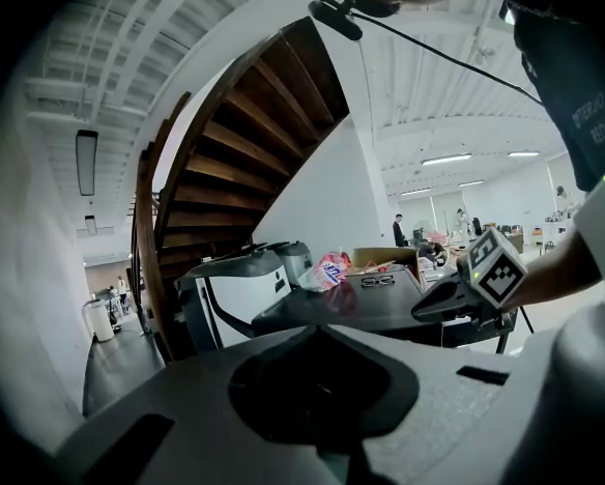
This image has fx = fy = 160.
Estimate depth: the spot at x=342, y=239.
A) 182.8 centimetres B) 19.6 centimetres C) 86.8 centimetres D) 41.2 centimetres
A
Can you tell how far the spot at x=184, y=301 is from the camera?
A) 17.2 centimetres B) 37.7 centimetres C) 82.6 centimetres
C
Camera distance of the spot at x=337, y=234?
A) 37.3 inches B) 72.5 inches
B
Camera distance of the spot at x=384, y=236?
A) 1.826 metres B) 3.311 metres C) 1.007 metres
A
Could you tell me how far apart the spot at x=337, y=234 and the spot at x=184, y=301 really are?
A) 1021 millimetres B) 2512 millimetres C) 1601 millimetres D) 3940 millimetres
C
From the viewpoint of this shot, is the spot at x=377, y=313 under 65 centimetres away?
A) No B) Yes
B
